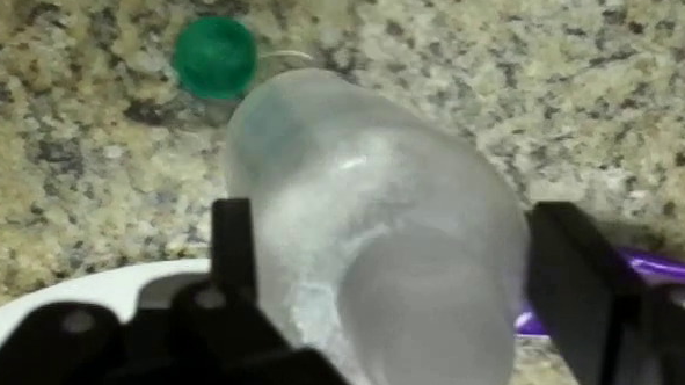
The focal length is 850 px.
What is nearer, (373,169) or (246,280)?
(246,280)

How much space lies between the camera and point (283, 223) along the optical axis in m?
0.16

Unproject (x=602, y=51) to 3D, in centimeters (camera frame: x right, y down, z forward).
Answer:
(9.9, -5.5, 33.8)

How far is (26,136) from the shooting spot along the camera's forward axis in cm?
31.8

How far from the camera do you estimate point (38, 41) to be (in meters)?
0.31

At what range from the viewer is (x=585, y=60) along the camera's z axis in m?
0.34

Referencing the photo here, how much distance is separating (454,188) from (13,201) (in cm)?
21.9

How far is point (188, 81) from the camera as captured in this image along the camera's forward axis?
0.32 meters

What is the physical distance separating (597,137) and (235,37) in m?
0.15

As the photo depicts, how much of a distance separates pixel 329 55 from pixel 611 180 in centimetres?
12.3

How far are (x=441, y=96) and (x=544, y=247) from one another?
6.91 inches

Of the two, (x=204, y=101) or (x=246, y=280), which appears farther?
(x=204, y=101)

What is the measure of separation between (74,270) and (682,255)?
0.24 m

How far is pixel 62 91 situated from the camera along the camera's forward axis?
31.5 cm

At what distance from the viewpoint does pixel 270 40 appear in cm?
32.1

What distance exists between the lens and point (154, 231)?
33.2 centimetres

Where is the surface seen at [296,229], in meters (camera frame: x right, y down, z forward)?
(-0.009, 0.007, 0.162)

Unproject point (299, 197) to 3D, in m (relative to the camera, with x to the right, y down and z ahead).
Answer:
(-0.009, 0.001, 0.165)

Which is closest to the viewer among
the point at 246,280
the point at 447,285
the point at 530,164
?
the point at 246,280

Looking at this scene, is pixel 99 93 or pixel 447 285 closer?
pixel 447 285

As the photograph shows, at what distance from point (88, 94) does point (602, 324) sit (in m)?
0.23

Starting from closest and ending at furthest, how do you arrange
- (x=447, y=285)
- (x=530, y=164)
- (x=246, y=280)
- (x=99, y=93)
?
(x=246, y=280), (x=447, y=285), (x=99, y=93), (x=530, y=164)

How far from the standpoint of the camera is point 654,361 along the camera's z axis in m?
0.11
